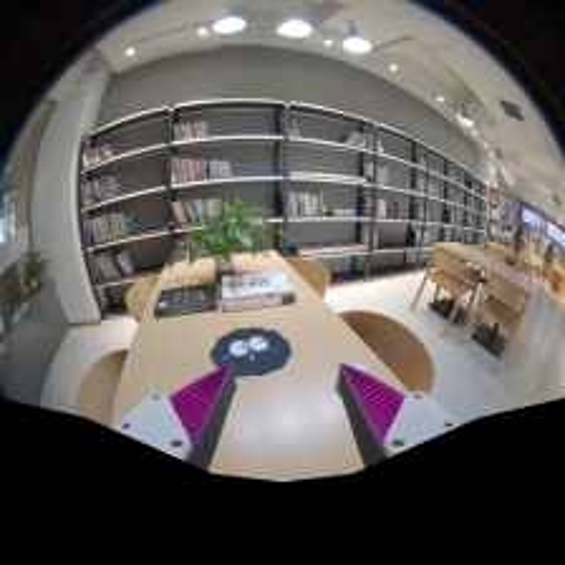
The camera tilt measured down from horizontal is 25°.
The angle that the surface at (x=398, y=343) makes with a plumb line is 13°.
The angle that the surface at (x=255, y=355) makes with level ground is 1°.
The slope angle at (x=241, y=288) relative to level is 1°.
